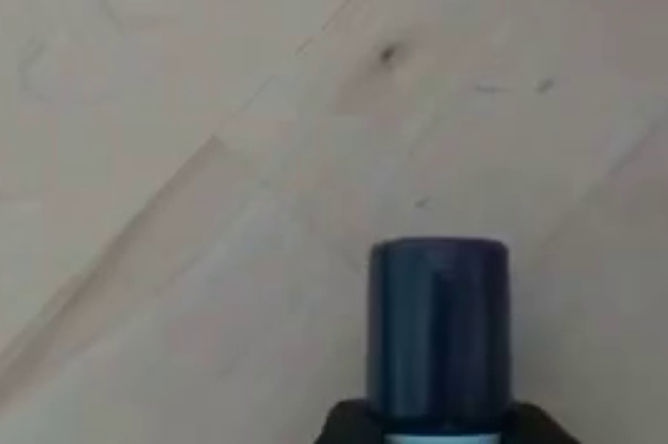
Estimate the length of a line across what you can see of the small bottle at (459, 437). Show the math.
Physical size ≈ 1.2 cm
Edges: (387, 437), (499, 437)
Size in pixels = 499 − 387 = 112 px
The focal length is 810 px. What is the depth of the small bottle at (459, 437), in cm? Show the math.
Depth = focal length × physical size / size in pixels = 810 × 1.2 / 112 = 8.7 cm
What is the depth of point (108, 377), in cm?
10.5
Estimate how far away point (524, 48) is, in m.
0.10
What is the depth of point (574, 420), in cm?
9.9
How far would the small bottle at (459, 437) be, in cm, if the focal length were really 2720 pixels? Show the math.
Depth = focal length × physical size / size in pixels = 2720 × 1.2 / 112 = 29.1 cm
